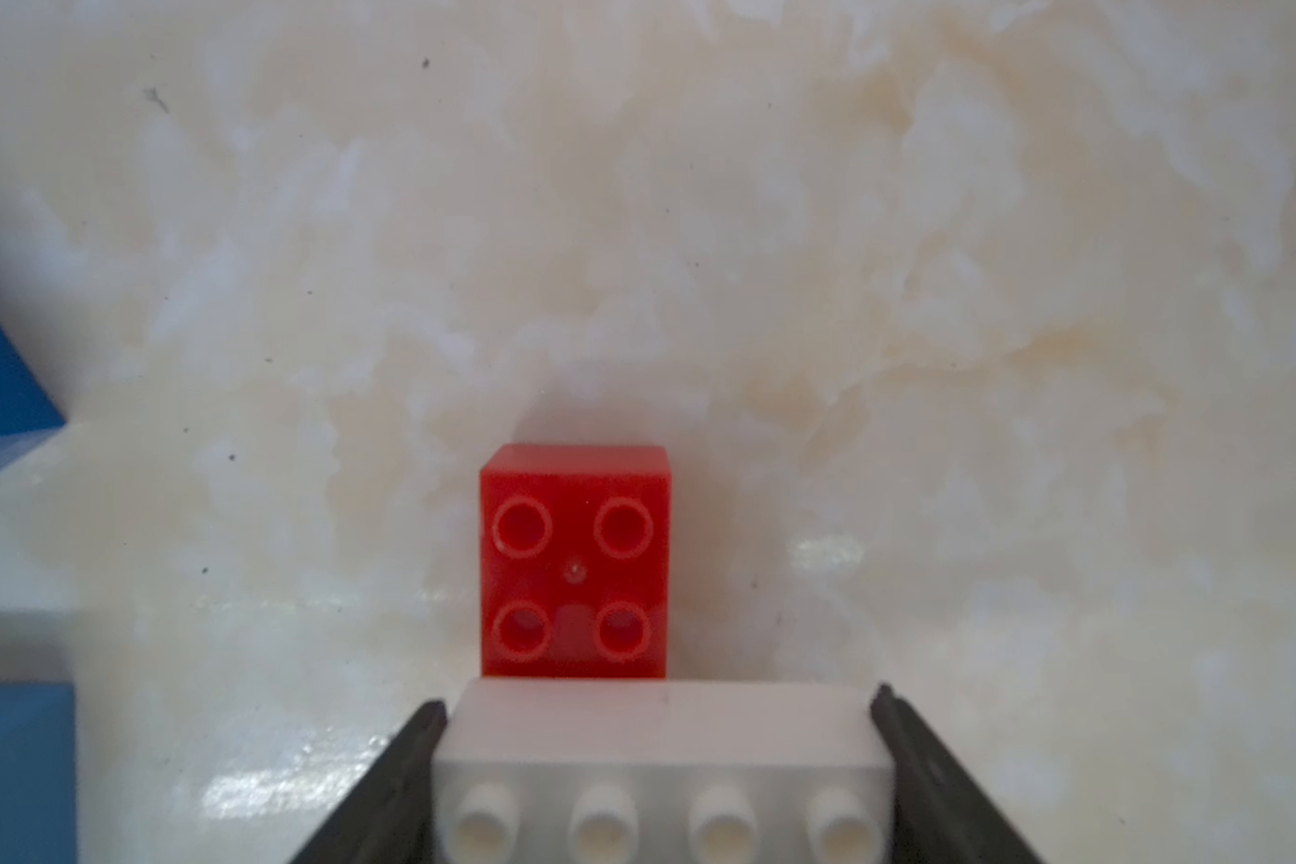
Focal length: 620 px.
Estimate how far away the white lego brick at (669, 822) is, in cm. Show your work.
True span ≈ 5.5 cm
Opposite edges: (435, 822), (890, 822)
Apparent span = 890 - 435 = 455 px
Distance from the camera = focal length · true span / apparent span = 620 · 5.5 / 455 = 7.5 cm
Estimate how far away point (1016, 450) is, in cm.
12.8
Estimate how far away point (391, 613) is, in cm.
12.4
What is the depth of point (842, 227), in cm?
12.4
